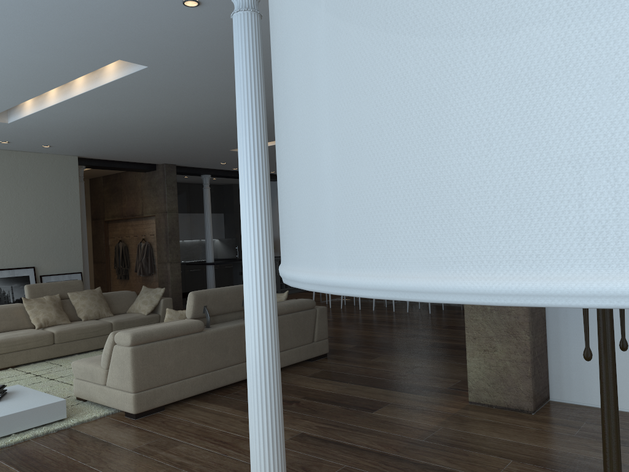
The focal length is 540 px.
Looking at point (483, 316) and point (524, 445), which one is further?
point (483, 316)

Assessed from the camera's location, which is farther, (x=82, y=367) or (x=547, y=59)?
(x=82, y=367)

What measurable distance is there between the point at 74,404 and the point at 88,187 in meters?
8.80

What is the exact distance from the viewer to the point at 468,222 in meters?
0.32

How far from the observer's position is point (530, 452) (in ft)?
11.1

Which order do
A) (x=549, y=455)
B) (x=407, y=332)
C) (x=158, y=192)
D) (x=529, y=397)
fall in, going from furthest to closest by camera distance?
(x=158, y=192) → (x=407, y=332) → (x=529, y=397) → (x=549, y=455)

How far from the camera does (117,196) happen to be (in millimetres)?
11945

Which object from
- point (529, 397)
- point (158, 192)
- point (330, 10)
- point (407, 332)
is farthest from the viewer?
point (158, 192)

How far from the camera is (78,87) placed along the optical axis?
5666 millimetres

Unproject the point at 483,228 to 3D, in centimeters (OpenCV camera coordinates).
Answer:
(10, 0, 32)

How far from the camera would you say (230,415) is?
4371 millimetres

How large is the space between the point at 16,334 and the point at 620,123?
7476 millimetres

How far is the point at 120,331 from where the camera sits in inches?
178

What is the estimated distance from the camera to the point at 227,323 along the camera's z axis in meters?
5.36

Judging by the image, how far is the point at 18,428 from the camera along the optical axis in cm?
412

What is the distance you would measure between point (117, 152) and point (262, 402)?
7.52 meters

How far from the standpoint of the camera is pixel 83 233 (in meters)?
9.90

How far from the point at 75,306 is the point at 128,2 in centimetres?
514

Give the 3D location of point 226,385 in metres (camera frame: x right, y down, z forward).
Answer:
(-0.83, 1.40, 5.11)

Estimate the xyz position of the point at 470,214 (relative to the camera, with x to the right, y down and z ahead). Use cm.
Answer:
(9, -1, 32)

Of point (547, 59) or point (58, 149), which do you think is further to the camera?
point (58, 149)

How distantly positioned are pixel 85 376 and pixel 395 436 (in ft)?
9.21

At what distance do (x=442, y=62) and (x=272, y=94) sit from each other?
5925mm
